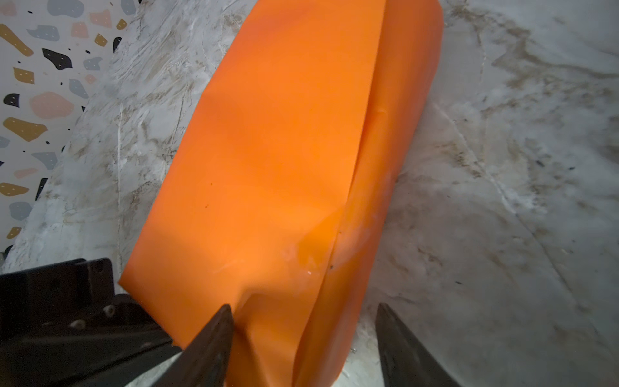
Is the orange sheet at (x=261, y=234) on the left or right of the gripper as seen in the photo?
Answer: Left.
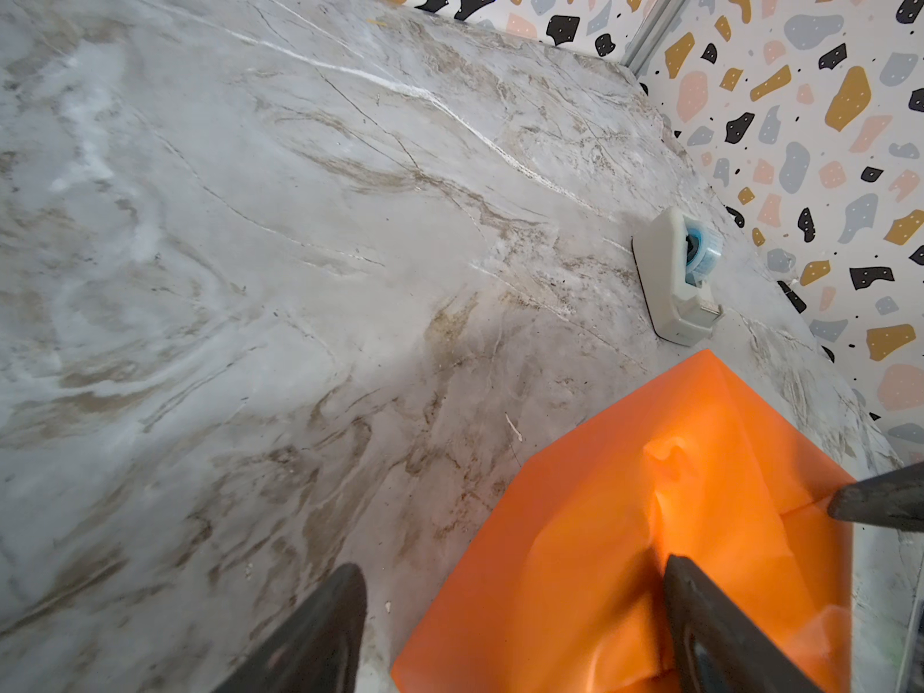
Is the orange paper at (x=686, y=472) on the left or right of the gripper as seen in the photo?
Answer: Right.
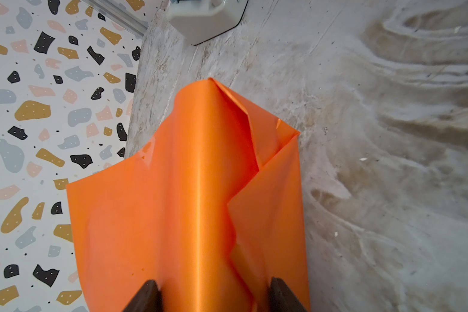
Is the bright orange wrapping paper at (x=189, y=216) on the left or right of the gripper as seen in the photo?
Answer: Left.
